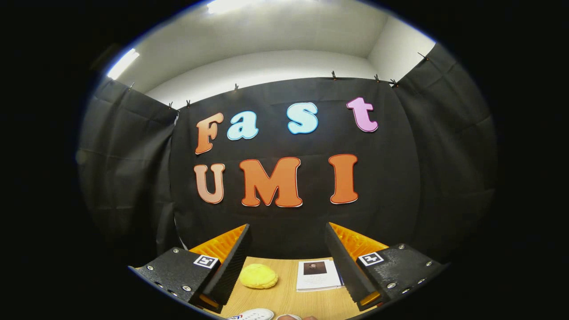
quick q: the spot at (255, 213) farther from cam than the spot at (167, 154)? No
quick q: the spot at (179, 131) farther from cam than the spot at (224, 63)? No
quick q: the spot at (241, 123) farther from cam than the spot at (249, 74)? No
How much distance separates the camera from the spot at (249, 131)? Roughly is fine. 96 cm
